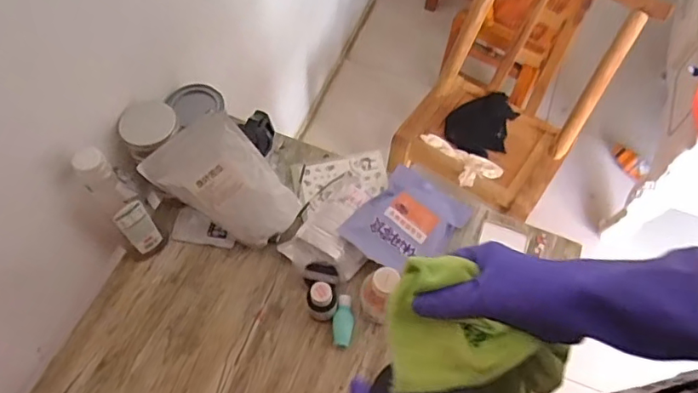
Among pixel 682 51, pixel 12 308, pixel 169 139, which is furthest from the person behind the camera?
pixel 682 51

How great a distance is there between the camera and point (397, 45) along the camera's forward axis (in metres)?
2.03

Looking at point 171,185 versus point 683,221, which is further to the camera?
point 683,221

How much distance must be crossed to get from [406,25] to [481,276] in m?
1.75

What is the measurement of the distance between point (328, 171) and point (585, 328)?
0.64 m

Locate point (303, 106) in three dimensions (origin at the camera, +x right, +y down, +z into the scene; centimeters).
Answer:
(-15.3, -30.2, 181.2)

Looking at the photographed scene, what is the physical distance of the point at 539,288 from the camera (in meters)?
0.42

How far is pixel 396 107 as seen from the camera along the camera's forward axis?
2022mm

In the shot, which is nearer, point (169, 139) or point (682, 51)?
point (169, 139)

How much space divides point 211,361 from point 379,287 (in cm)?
28.1

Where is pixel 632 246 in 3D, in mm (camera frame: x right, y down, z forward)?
(757, 133, 1438)

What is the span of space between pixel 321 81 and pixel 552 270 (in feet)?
4.98

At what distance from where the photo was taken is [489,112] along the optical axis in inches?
56.73

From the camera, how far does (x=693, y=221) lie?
134.7cm

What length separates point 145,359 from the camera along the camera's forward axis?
2.663 feet

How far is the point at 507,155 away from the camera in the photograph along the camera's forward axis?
1.32 meters

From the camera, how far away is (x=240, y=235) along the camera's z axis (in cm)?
86.1

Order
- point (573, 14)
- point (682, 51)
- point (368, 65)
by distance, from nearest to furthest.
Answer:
point (573, 14)
point (682, 51)
point (368, 65)

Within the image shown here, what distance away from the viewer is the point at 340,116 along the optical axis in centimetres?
192.0

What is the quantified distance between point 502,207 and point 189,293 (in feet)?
2.46

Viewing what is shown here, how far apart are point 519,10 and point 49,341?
1541 millimetres

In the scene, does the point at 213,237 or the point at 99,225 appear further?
the point at 213,237

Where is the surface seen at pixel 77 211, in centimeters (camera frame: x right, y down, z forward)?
(-39.0, 2.1, 77.3)
